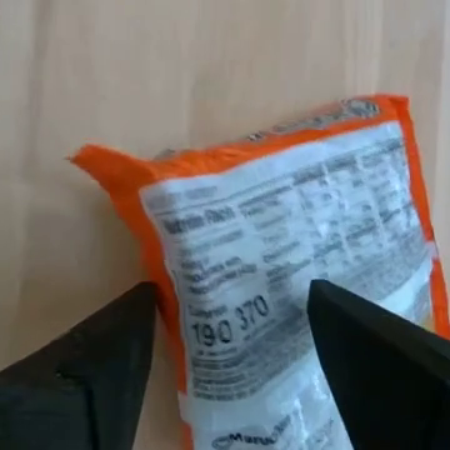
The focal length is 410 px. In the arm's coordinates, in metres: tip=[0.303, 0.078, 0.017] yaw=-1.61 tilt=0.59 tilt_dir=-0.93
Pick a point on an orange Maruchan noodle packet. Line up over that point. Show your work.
Orange Maruchan noodle packet: at (291, 206)
Going straight down, the gripper lands at: (231, 295)
Offset right in the image ≈ 0.014 m
Offset up in the image ≈ 0.025 m
Image right, in the arm's axes = (cos(yaw), sin(yaw)) = (cos(-1.61), sin(-1.61)) = (-0.039, -0.999)
Image up, in the arm's axes = (-sin(yaw), cos(yaw)) = (0.999, -0.039)
Move = offset right · image right + offset up · image up = 0.014 · (-0.039, -0.999) + 0.025 · (0.999, -0.039) = (0.024, -0.015) m
New position = tip + move = (0.303, 0.078) + (0.024, -0.015) = (0.327, 0.063) m
Length of the move = √(0.024² + (-0.015)²) = 0.028 m
Lined up before moving (within 0.02 m)? 0.028 ≥ 0.02, so no
